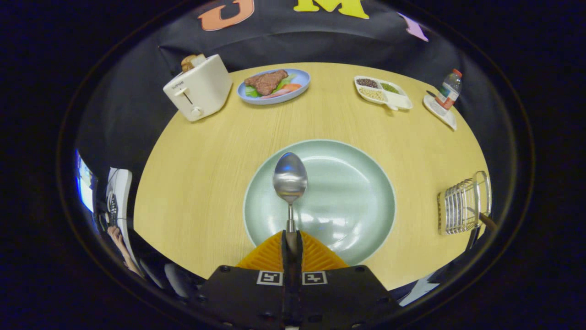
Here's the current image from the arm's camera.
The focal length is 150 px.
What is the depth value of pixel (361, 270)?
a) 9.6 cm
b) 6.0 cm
b

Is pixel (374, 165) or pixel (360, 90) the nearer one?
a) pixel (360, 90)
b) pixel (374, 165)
b

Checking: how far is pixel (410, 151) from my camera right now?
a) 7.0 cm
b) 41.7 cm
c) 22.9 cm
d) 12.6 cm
c

